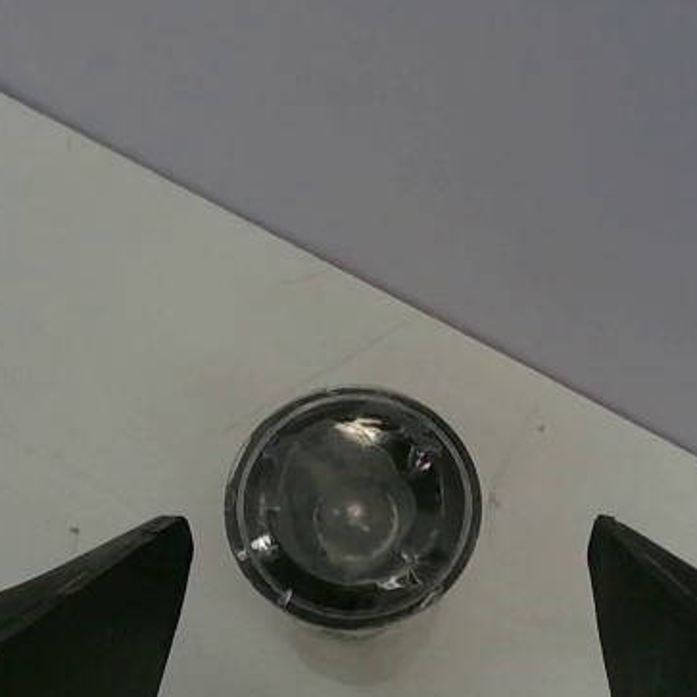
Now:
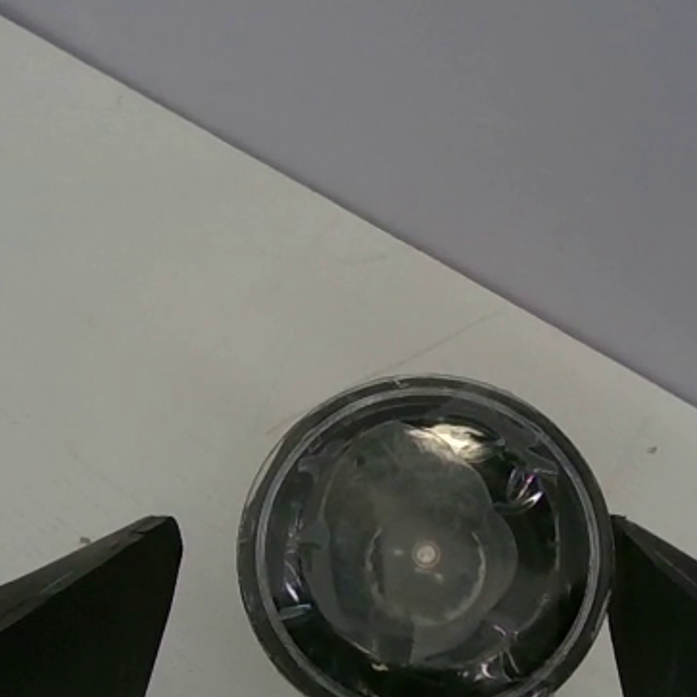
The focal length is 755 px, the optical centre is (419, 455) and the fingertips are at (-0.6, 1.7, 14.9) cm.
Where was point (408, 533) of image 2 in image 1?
[342, 497]
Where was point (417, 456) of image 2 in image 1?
[345, 443]
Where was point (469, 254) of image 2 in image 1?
[384, 273]
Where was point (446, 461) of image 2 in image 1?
[365, 446]
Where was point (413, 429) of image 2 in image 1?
[341, 424]
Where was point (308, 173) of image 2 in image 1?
[245, 207]
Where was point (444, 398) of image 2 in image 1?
[361, 401]
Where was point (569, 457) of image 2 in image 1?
[449, 438]
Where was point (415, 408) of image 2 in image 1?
[342, 409]
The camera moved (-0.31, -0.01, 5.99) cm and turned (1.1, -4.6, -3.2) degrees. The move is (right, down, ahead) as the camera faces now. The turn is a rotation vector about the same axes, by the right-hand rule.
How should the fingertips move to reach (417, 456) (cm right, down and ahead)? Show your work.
Match in image 1: (345, 443)
Lens distortion: small, but the parallax is too slight for a reliable depth
Depth by eye ≈ 13.0 cm
Right of the camera = (x − centre x) × depth ÷ focal length = (417 − 419) × 13.0 ÷ 755 = 0.0 cm
Down from the camera = (y − centre y) × depth ÷ focal length = (456 − 455) × 13.0 ÷ 755 = 0.0 cm
Offset = (right, down, depth) − fingertips = (0.0, 0.0, 13.0) − (-0.6, 1.7, 14.9) = (0.6, -1.7, -1.9) cm
Between the fingers? no
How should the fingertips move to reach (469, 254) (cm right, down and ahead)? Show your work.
Match in image 1: (384, 273)
Lens distortion: small
Corrected for the turn = (384, 273) rotated by (-1.1, 4.6, 3.2) degrees = (454, 288)
Parallax in y = 288 − 254 = 34 px
Pixels from centre = 288 − 455 = -167 px
Depth = (focal length × move down − pixels from centre × move ahead) ÷ parallax = (755 × (-0.01) − (-167) × 5.99) ÷ 34 = (-7.55 − (-1000.33)) ÷ 34 = 992.78 ÷ 34 = 29.2 cm
Right of the camera = (x − centre x) × depth ÷ focal length = (469 − 419) × 29.2 ÷ 755 = 1.9 cm
Down from the camera = (y − centre y) × depth ÷ focal length = (254 − 455) × 29.2 ÷ 755 = -7.8 cm
Offset = (right, down, depth) − fingertips = (1.9, -7.8, 29.2) − (-0.6, 1.7, 14.9) = (2.5, -9.5, 14.3) cm
Between the fingers? no
